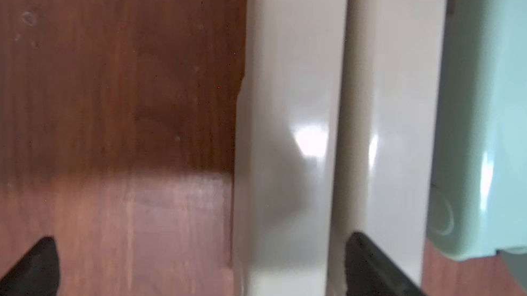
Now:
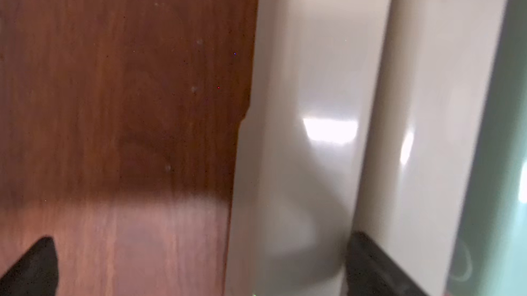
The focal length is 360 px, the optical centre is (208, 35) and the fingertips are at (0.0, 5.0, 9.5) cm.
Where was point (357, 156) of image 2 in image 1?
[331, 130]
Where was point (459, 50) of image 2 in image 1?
[410, 19]
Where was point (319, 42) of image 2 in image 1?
[290, 20]
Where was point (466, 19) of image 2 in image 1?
out of view
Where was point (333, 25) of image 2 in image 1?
[301, 5]
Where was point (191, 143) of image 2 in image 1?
[197, 116]
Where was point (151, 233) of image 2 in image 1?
[165, 199]
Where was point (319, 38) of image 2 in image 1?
[289, 17]
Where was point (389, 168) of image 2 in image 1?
[360, 142]
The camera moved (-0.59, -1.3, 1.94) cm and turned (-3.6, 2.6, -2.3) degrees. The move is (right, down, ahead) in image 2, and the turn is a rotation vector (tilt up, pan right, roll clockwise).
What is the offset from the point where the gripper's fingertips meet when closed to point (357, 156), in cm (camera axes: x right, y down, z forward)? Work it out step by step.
Match in image 1: (331, 130)
Lens distortion: small
Without the rotation = (331, 130) rotated by (3.6, -2.6, 2.3) degrees = (308, 109)
Parallax in x = 308 - 357 = -49 px
Pixels from centre = 308 - 208 = 100 px
Depth = (focal length * move right - pixels from centre * move ahead) / parallax = (360 * (-0.59) - 100 * 1.94) / (-49) = (-212.4 - 194) / (-49) = -406.4 / (-49) = 8.3 cm
Right of the camera ~ 3.4 cm
Down from the camera ~ 2.6 cm
From the fingertips = (right, down, depth) - fingertips = (3.4, 2.6, 8.3) - (0.0, 5.0, 9.5) = (3.4, -2.4, -1.2) cm
Would closing now pinch that exact spot? no
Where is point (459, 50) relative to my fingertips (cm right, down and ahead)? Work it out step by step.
Match in image 1: (410, 19)
Lens distortion: small
Without the rotation = (410, 19) rotated by (3.6, -2.6, 2.3) degrees = (391, 5)
Parallax in x = 391 - 459 = -68 px
Pixels from centre = 391 - 208 = 183 px
Depth = (focal length * move right - pixels from centre * move ahead) / parallax = (360 * (-0.59) - 183 * 1.94) / (-68) = (-212.4 - 355.02) / (-68) = -567.42 / (-68) = 8.3 cm
Right of the camera = (x - centre x) * depth / focal length = (459 - 208) * 8.3 / 360 = 5.8 cm
Down from the camera = (y - centre y) * depth / focal length = (50 - 35) * 8.3 / 360 = 0.3 cm
From the fingertips = (right, down, depth) - fingertips = (5.8, 0.3, 8.3) - (0.0, 5.0, 9.5) = (5.8, -4.7, -1.2) cm
Would closing now pinch that exact spot? no
